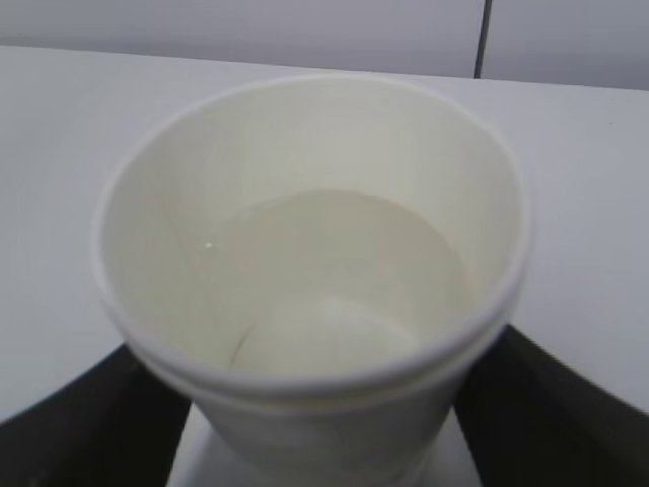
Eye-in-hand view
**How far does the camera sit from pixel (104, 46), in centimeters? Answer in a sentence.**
Measured from the camera, pixel (104, 46) is 35.1 cm away.

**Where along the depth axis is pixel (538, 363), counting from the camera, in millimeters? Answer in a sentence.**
Pixel (538, 363) sits 85 mm from the camera.

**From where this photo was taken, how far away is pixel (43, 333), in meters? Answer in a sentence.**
In camera coordinates, pixel (43, 333) has a depth of 0.171 m.

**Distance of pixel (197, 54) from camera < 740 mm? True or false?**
true

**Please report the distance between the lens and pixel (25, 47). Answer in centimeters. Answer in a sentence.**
Pixel (25, 47) appears at a camera distance of 34.7 cm.

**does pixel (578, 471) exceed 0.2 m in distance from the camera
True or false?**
false

